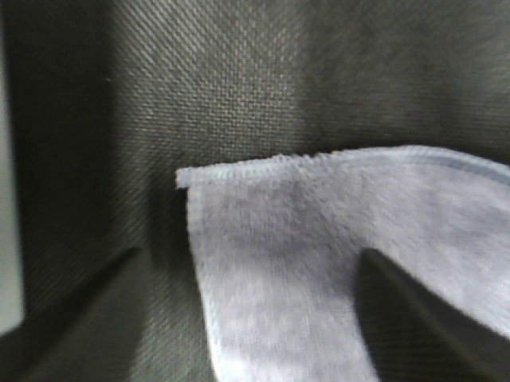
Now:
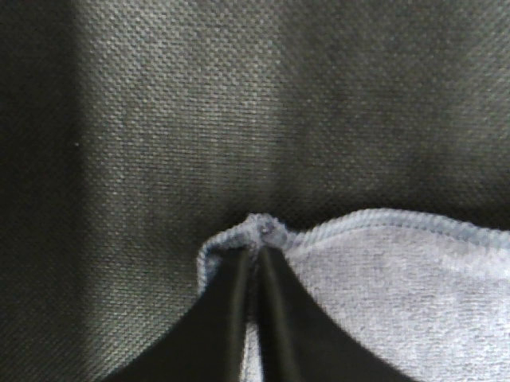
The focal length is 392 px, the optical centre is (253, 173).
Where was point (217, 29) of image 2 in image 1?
out of view
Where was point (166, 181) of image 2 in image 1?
[194, 119]
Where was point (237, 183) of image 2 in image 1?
[263, 121]
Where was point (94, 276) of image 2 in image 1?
[122, 212]
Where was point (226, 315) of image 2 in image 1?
on the gripper
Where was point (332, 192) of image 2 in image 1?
[359, 130]
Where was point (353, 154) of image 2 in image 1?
[380, 91]
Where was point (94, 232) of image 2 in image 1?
[123, 169]
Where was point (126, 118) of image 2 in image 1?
[157, 55]
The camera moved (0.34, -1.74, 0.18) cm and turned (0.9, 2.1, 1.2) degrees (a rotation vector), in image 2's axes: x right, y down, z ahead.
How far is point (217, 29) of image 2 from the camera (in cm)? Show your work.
Match in image 1: out of view, so can't triangulate
Depth ≈ 11.1 cm
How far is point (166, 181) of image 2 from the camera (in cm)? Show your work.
Match in image 1: (194, 119)
Lens distortion: small
Corrected for the turn = (194, 119) rotated by (-0.9, -2.1, -1.2) degrees = (178, 126)
Parallax in y = 126 − 181 = -55 px
Pixels from centre = 126 − 173 = -47 px
Depth = (focal length × move down − pixels from centre × move ahead) / parallax = (392 × (-1.74) − (-47) × 0.18) / (-55) = (-682.08 − (-8.46)) / (-55) = -673.62 / (-55) = 12.2 cm
